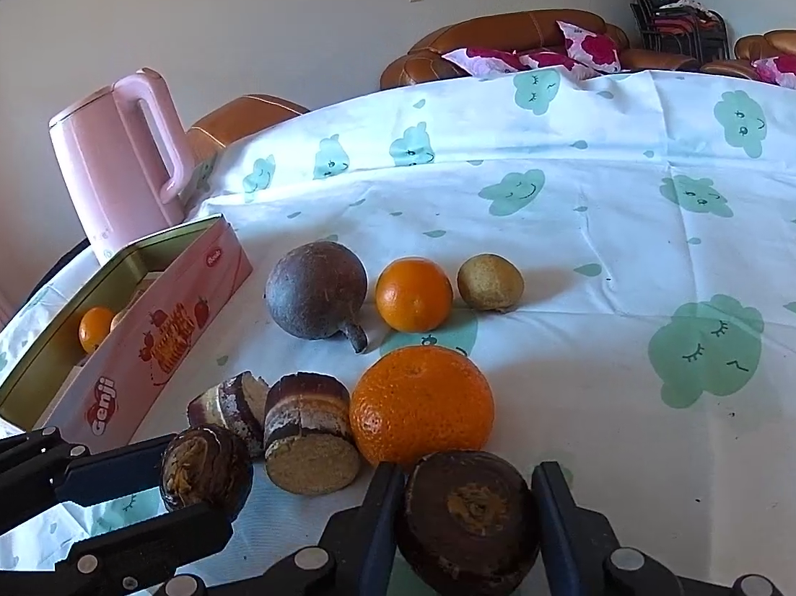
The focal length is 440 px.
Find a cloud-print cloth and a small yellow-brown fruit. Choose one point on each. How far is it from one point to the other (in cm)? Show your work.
Cloud-print cloth: at (712, 310), depth ≈ 17.2 cm
Small yellow-brown fruit: at (490, 290), depth ≈ 18.9 cm
Offset in the image plane ≈ 9.8 cm
Depth offset = 18.9 − 17.2 = 1.7 cm
Distance = √(offset in the image plane² + depth offset²) = √(9.8² + 1.7²) = 9.9 cm
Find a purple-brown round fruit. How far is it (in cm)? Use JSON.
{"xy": [317, 290], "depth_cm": 18.5}
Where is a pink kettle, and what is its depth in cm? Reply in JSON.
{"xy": [120, 166], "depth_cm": 35.8}
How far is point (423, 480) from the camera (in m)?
0.107
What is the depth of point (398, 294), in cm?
18.6
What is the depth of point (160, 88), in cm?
32.8
